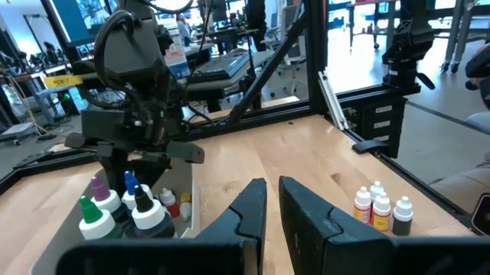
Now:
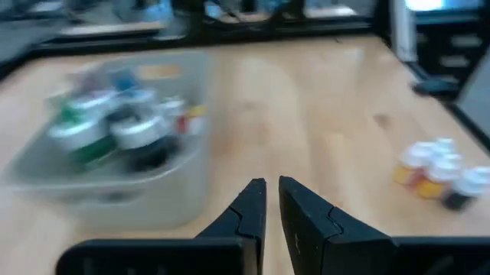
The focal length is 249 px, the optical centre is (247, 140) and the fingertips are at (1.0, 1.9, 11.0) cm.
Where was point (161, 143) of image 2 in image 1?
[164, 223]
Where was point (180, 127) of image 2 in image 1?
[173, 211]
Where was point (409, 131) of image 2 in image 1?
[357, 182]
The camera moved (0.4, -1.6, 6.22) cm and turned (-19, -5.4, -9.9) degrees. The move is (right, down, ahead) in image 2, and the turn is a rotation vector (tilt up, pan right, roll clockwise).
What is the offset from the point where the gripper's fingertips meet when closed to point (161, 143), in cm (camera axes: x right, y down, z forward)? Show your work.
Match in image 1: (164, 223)
Lens distortion: small
Without the rotation = (164, 223) rotated by (19, 5.4, 9.9) degrees = (187, 125)
Disparity in x = 187 − 161 = 26 px
Pixels from centre = 187 − 247 = -60 px
Depth = (focal length × move right − pixels from centre × move ahead) / disparity = (249 × 0.4 − (-60) × 6.22) / 26 = (99.6 − (-373.2)) / 26 = 472.8 / 26 = 18.2 cm
Right of the camera = (x − centre x) × depth / focal length = (161 − 247) × 18.2 / 249 = -6.3 cm
Down from the camera = (y − centre y) × depth / focal length = (143 − 140) × 18.2 / 249 = 0.2 cm
From the fingertips = (right, down, depth) − fingertips = (-6.3, 0.2, 18.2) − (1.0, 1.9, 11.0) = (-7.3, -1.7, 7.2) cm
Is that point where the fingertips would close? no
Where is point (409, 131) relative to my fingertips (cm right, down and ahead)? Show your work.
Match in image 1: (357, 182)
Lens distortion: small
Without the rotation = (357, 182) rotated by (19, 5.4, 9.9) degrees = (383, 120)
Disparity in x = 383 − 409 = -26 px
Pixels from centre = 383 − 247 = 136 px
Depth = (focal length × move right − pixels from centre × move ahead) / disparity = (249 × 0.4 − 136 × 6.22) / (-26) = (99.6 − 845.92) / (-26) = -746.32 / (-26) = 28.7 cm
Right of the camera ≈ 18.9 cm
Down from the camera ≈ -1.0 cm
From the fingertips = (right, down, depth) − fingertips = (18.9, -1.0, 28.7) − (1.0, 1.9, 11.0) = (17.9, -2.9, 17.7) cm
Is that point where the fingertips would close? no
